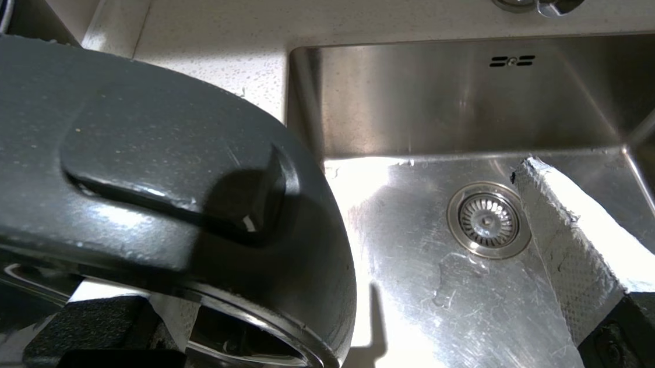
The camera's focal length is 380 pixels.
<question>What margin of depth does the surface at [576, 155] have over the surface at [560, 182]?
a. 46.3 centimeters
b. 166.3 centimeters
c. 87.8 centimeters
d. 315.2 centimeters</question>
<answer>a</answer>
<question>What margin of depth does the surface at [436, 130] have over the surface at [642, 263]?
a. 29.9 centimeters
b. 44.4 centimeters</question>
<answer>b</answer>
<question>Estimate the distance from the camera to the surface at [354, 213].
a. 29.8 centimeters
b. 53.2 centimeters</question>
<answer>b</answer>
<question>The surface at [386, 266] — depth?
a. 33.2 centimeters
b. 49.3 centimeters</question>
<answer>b</answer>
